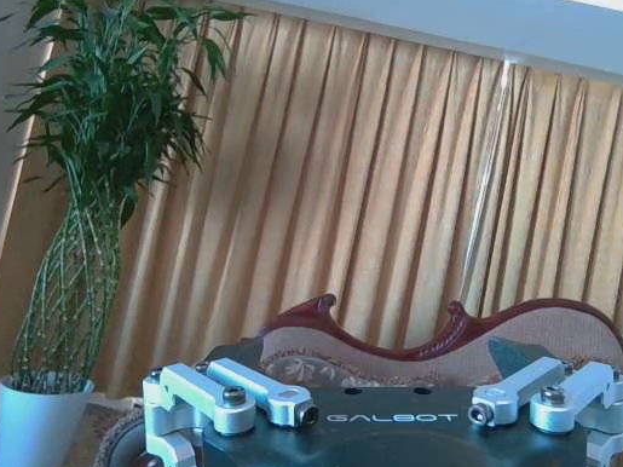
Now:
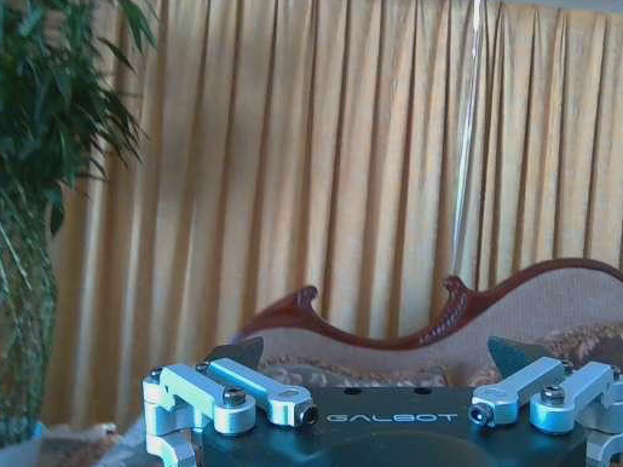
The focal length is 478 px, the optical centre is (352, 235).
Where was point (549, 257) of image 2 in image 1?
[548, 297]
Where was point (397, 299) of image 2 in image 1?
[406, 317]
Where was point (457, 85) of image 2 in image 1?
[481, 135]
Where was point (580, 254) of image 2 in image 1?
[577, 299]
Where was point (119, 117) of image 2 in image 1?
[189, 133]
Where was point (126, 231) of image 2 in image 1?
[177, 230]
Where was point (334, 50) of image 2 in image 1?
[376, 94]
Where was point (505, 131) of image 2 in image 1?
[520, 180]
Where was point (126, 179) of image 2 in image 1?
[184, 185]
